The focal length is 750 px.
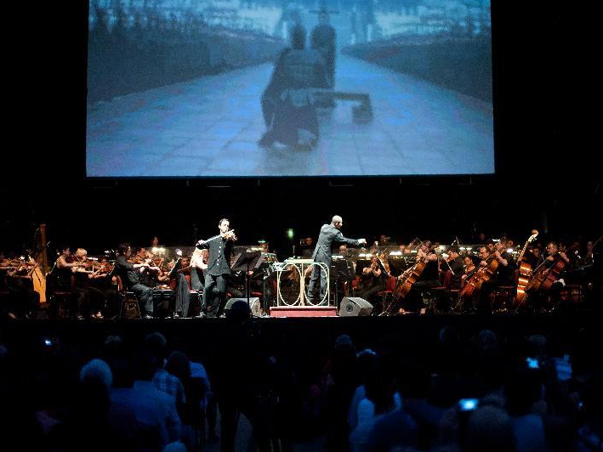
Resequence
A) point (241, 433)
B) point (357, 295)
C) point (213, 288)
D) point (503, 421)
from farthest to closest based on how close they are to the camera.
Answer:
point (357, 295) > point (213, 288) > point (241, 433) > point (503, 421)

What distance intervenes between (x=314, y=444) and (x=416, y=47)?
9742mm

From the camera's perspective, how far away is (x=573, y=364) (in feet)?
14.1

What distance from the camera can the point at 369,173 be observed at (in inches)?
554

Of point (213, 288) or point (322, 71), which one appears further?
point (322, 71)

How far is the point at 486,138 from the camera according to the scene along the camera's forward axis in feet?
46.4

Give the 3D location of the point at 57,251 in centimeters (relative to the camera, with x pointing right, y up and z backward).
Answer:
(-502, -52, -1558)

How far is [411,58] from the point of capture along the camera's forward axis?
14.2 m

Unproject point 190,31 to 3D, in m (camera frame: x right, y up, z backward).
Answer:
(-2.06, 3.61, -13.96)

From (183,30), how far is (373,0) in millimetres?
3585

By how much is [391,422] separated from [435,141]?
1171 centimetres

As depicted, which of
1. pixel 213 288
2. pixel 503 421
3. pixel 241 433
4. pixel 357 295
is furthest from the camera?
pixel 357 295

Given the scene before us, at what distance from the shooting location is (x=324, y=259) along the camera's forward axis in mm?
11781

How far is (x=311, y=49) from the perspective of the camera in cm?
1399

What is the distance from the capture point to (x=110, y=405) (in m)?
3.36

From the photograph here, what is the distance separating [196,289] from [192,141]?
3034 millimetres

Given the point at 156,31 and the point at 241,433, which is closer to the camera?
the point at 241,433

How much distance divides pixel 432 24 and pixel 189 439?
435 inches

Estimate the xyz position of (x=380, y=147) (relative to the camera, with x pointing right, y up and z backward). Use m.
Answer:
(1.49, 1.48, -14.11)

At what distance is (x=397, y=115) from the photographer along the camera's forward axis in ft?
46.6

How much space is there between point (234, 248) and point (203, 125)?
3.33 metres

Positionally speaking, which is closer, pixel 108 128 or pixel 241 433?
pixel 241 433

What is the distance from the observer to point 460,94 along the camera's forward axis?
14239 mm
